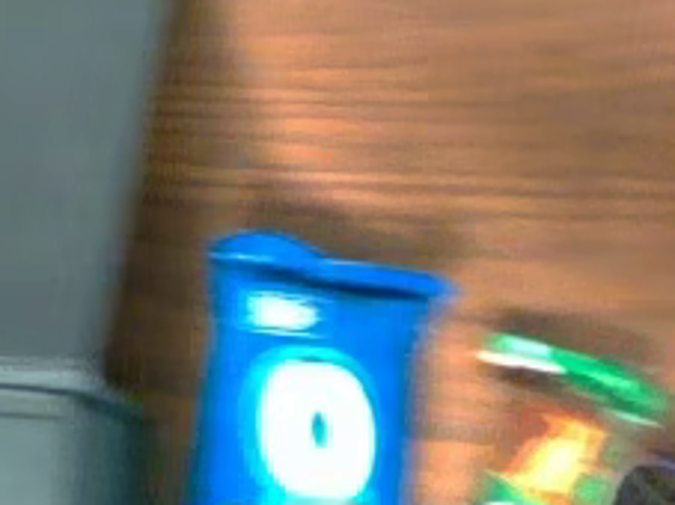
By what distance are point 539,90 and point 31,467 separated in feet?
0.569

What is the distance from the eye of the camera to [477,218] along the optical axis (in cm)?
27.3

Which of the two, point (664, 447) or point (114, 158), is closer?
point (114, 158)

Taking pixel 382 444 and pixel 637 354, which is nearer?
pixel 382 444

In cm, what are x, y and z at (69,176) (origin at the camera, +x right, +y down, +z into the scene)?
(-6.1, -1.7, 21.5)

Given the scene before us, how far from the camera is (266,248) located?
24.0 centimetres

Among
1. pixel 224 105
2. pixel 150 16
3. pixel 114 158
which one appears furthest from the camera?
pixel 224 105

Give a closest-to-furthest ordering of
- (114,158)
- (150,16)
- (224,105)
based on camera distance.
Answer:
(114,158)
(150,16)
(224,105)

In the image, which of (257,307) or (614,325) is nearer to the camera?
(257,307)

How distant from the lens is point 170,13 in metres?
0.284

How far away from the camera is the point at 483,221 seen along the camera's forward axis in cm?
27.3

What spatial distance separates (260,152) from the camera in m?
0.276

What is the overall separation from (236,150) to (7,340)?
0.353ft

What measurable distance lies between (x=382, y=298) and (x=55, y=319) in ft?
0.269

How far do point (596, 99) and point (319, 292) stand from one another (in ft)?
0.331

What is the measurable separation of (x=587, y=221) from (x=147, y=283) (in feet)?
0.390

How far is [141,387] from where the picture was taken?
0.261 metres

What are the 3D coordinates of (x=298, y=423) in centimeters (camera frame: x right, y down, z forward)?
(-1.0, 3.8, 22.3)

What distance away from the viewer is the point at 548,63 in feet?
0.928

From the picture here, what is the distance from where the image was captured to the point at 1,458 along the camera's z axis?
9.95 inches

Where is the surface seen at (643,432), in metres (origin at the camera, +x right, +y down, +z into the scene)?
(0.073, 0.044, 0.262)

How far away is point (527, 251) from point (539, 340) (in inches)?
0.93

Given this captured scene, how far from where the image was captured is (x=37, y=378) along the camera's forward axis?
7.19 inches
